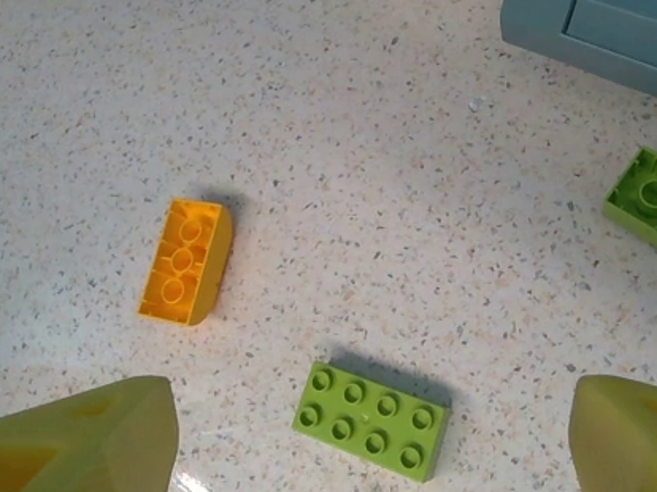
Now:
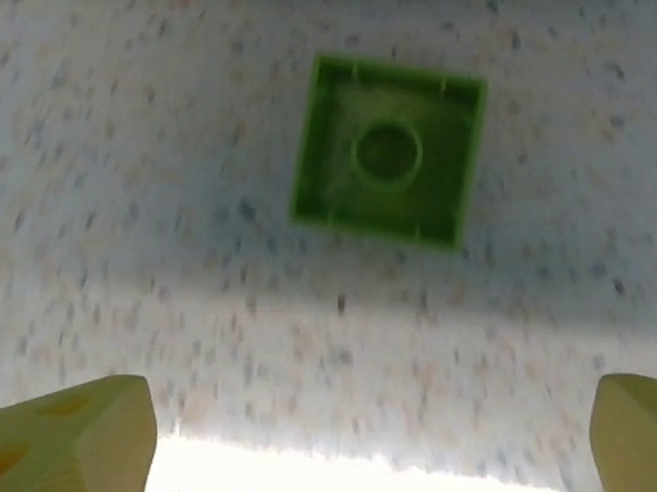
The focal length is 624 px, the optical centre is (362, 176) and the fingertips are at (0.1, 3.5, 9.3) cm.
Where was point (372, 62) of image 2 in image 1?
out of view
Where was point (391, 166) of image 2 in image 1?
[654, 201]
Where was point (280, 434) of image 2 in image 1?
[539, 308]
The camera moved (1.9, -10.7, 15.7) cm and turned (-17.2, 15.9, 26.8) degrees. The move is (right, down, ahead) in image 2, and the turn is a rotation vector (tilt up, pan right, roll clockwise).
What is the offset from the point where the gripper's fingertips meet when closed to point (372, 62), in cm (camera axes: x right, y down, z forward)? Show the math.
Same point in image 1: out of view, so can't triangulate
Depth ≈ 11.1 cm
Right of the camera = (x - centre x) * depth / focal length = (372 - 362) * 11.1 / 624 = 0.2 cm
Down from the camera = (y - centre y) * depth / focal length = (62 - 176) * 11.1 / 624 = -2.0 cm
Offset = (right, down, depth) - fingertips = (0.2, -2.0, 11.1) - (0.1, 3.5, 9.3) = (0.1, -5.5, 1.8) cm
Between the fingers? no
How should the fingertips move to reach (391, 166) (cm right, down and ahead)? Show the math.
Same point in image 1: (654, 201)
Lens distortion: small
Corrected for the turn = (654, 201) rotated by (17.2, -15.9, -26.8) degrees = (416, -73)
Shift in y = -73 - 166 = -239 px
Pixels from centre = -73 - 176 = -249 px
Depth = (focal length * move down - pixels from centre * move ahead) / shift = (624 * (-10.7) - (-249) * 15.7) / (-239) = (-6676.8 - (-3909.3)) / (-239) = -2767.5 / (-239) = 11.6 cm
Right of the camera = (x - centre x) * depth / focal length = (391 - 362) * 11.6 / 624 = 0.5 cm
Down from the camera = (y - centre y) * depth / focal length = (166 - 176) * 11.6 / 624 = -0.2 cm
Offset = (right, down, depth) - fingertips = (0.5, -0.2, 11.6) - (0.1, 3.5, 9.3) = (0.4, -3.7, 2.3) cm
Between the fingers? no
